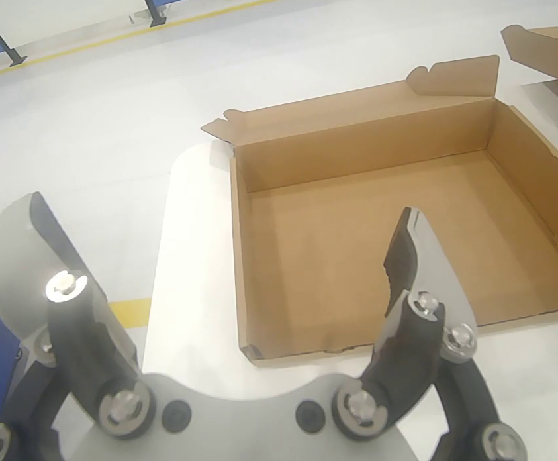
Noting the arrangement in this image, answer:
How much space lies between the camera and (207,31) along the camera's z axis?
2.398m

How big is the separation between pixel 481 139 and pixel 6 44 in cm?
411.5

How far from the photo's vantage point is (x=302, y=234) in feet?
1.223

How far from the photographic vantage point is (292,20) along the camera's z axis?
226.9cm

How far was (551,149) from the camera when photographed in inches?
12.22

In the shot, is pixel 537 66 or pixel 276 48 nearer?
pixel 537 66

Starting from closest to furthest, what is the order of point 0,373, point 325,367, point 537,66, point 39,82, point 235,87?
point 325,367
point 537,66
point 0,373
point 235,87
point 39,82

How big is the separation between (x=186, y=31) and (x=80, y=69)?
0.963m

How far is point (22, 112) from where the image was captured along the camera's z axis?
6.950 feet

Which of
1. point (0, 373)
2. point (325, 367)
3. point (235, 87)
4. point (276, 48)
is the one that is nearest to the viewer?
point (325, 367)

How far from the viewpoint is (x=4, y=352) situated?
3.263 ft

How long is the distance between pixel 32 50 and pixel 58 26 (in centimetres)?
44.3

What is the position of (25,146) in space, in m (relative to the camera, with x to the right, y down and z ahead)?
(-1.678, -0.547, 1.861)

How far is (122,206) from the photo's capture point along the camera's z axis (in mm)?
1459

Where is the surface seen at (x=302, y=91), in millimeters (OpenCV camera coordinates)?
(138, -785, 1737)

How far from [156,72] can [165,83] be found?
21.4cm

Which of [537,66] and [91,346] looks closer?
[91,346]

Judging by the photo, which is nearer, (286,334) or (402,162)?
(286,334)

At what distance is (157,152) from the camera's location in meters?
1.651

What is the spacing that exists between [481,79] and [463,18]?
7.042 feet

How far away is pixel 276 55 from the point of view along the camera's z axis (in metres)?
2.009

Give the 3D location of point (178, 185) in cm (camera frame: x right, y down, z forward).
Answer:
(-14.5, -6.4, 44.3)

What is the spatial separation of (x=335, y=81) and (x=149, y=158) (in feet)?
3.692
